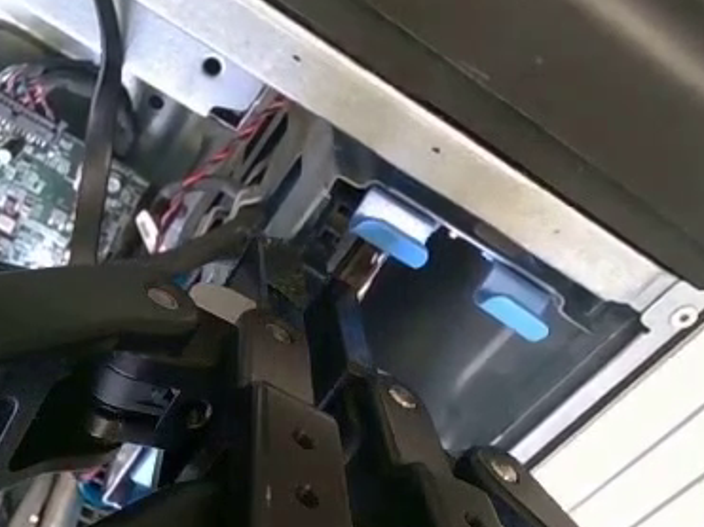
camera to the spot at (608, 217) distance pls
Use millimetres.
139 millimetres from the camera.
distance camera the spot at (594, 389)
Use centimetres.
Approximately 16.4 centimetres.
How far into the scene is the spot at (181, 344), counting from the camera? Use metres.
I'd say 0.107 metres.
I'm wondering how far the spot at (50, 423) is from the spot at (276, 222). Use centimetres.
Estimated: 7.9 centimetres.
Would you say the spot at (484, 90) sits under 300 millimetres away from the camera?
Yes
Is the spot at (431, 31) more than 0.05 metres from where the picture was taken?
Yes
